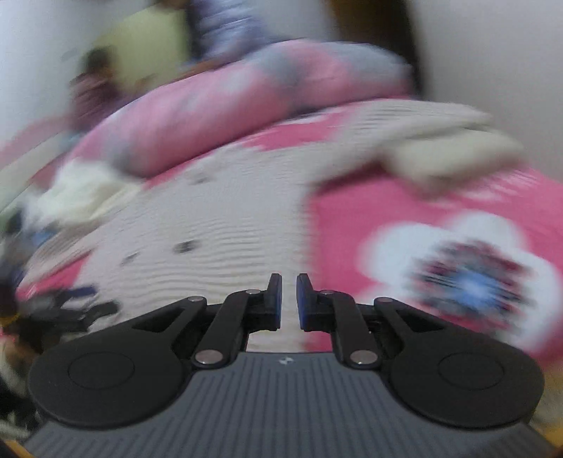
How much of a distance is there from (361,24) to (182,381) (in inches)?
102.89

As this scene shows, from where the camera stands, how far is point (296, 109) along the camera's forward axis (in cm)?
82.7

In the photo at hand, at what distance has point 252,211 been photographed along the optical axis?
368 millimetres

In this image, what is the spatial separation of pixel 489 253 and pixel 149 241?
484mm

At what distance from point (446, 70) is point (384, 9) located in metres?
1.038

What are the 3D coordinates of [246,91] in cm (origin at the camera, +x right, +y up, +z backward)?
(-12.4, 40.3, -73.0)

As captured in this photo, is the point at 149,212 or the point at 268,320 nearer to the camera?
the point at 268,320

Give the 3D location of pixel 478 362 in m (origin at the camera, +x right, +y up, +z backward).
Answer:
(0.051, -0.037, -0.048)

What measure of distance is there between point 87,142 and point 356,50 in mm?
1044

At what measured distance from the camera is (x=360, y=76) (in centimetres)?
78.4

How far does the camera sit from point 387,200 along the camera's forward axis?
32.9 cm

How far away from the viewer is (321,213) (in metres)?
0.354

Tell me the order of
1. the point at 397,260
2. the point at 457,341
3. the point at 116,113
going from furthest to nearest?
1. the point at 116,113
2. the point at 397,260
3. the point at 457,341

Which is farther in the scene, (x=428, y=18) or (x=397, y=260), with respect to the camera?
(x=428, y=18)

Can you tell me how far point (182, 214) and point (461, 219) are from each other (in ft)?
1.407

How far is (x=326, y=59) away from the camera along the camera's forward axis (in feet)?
2.583

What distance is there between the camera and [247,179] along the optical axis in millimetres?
487

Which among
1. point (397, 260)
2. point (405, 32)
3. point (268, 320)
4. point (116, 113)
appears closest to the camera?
point (268, 320)

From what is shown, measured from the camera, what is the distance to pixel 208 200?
462 mm

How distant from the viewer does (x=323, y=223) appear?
332 millimetres

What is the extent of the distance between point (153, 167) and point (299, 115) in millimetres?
523

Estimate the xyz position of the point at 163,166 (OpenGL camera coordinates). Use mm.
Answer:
(-402, 180, -770)

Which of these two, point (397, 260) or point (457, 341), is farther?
point (397, 260)
